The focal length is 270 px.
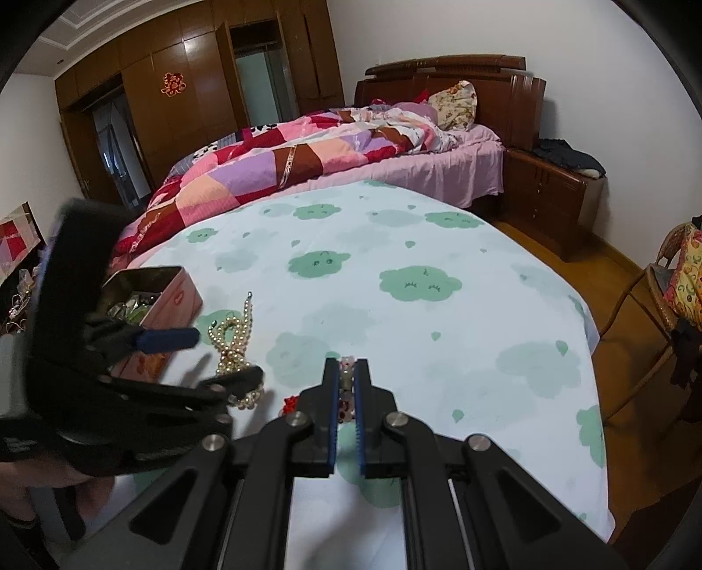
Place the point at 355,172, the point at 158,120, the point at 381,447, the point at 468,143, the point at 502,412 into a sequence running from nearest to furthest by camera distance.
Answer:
the point at 381,447, the point at 502,412, the point at 355,172, the point at 468,143, the point at 158,120

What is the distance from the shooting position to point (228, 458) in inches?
2.51

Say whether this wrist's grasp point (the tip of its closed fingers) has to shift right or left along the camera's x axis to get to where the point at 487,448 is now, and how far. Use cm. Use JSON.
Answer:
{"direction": "right", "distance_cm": 4.0}

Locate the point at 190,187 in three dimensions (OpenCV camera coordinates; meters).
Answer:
(-0.575, -0.420, 0.834)

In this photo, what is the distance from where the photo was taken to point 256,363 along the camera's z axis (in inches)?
7.76

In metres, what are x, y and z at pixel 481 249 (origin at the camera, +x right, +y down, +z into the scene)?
(0.137, -0.050, 0.240)

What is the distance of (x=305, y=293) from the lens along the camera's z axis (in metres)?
0.246

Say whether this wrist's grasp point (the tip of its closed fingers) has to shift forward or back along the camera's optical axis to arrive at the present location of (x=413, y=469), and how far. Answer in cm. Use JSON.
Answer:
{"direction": "back", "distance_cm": 7.2}

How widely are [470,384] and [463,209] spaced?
1354 mm

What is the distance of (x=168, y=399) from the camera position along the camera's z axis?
0.334 ft

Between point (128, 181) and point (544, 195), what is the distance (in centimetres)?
528.6

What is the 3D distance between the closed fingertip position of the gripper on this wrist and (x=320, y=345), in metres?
0.074

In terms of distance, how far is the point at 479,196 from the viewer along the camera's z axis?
1.267 m

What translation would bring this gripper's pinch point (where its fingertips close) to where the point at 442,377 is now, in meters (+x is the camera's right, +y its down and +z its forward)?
(0.063, 0.014, 0.030)

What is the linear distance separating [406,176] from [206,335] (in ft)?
3.358

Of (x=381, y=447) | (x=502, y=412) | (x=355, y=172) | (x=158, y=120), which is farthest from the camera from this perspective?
(x=158, y=120)

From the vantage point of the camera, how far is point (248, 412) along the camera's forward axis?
165mm

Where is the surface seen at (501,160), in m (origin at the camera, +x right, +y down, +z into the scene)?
(0.874, -0.765, 1.145)

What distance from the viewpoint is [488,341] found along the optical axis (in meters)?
0.169

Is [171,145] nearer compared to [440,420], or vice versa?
[440,420]

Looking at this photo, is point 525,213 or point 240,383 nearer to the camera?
point 240,383

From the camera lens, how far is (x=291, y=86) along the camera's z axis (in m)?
2.441

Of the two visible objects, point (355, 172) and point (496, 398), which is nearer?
point (496, 398)

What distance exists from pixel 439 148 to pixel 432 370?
49.41 inches

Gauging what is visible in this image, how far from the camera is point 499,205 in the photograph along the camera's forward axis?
1.319 metres

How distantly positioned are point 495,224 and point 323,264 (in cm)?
144.1

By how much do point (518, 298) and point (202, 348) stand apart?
0.276m
